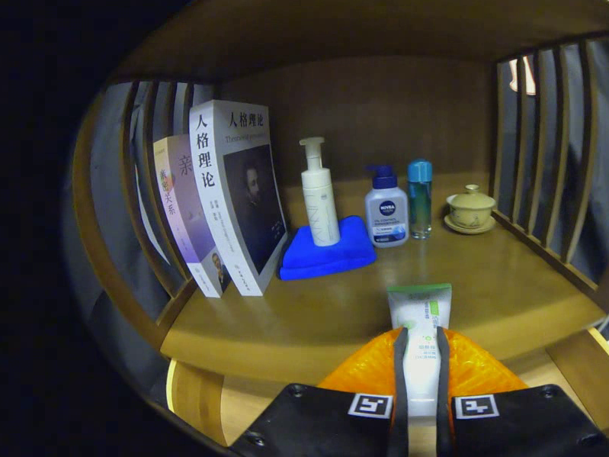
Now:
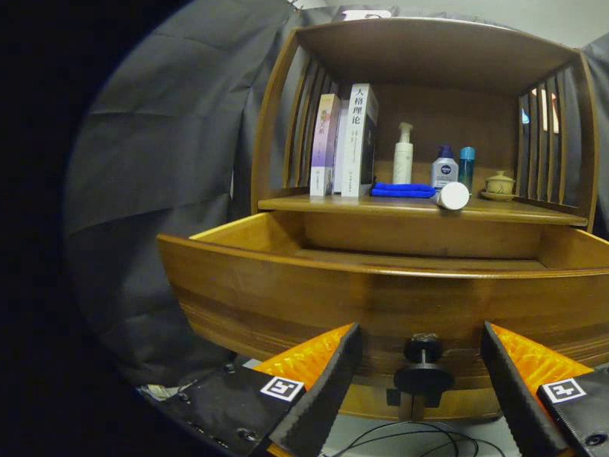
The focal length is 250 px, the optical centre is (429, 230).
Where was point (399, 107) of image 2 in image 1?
[307, 98]
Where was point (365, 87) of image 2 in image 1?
[207, 111]
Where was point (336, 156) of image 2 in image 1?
[212, 235]
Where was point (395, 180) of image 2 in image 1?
[315, 234]
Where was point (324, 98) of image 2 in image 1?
[157, 147]
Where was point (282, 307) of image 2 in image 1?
out of view
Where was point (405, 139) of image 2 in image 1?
[314, 163]
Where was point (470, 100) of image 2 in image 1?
[419, 69]
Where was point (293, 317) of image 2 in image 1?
out of view
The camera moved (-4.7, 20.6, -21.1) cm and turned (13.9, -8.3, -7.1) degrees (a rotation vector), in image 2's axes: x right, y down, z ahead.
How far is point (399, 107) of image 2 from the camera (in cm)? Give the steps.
In image 1: (307, 98)
Lens distortion: too large to triangulate
Depth ≈ 62.5 cm
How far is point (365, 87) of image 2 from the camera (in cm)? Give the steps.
In image 1: (207, 111)
Lens distortion: too large to triangulate
Depth ≈ 41.4 cm
